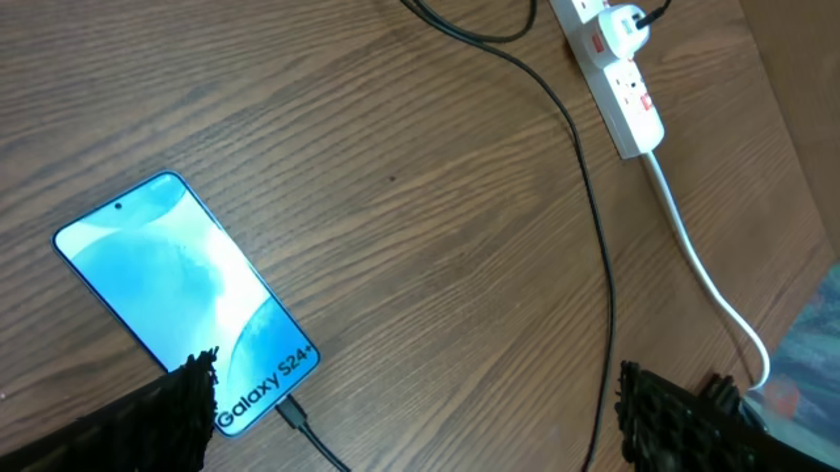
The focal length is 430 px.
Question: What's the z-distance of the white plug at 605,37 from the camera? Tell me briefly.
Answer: Maybe 0.408 m.

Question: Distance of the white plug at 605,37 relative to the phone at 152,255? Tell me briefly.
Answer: About 0.424 m, straight-line.

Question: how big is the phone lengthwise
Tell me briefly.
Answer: Around 0.156 m long.

